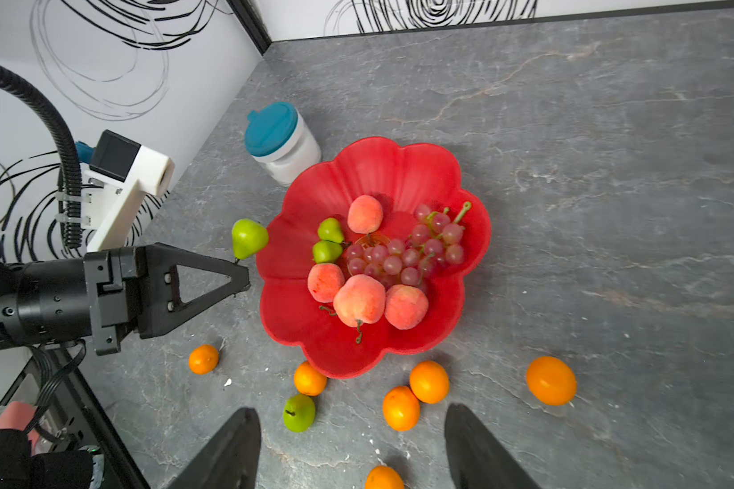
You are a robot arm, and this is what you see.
1. Reading the photo right to left like a line of Arabic text, do you come to the green pear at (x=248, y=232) after or before the photo's centre?
after
2. If I poke the left side of the orange at (x=551, y=380), as seen in the image, does it move closer to the green pear?
no
3. If you pan a magnifier upward starting at the photo's bottom edge, which of the green pear or the orange at (x=551, y=380) does it pass over first?
the orange
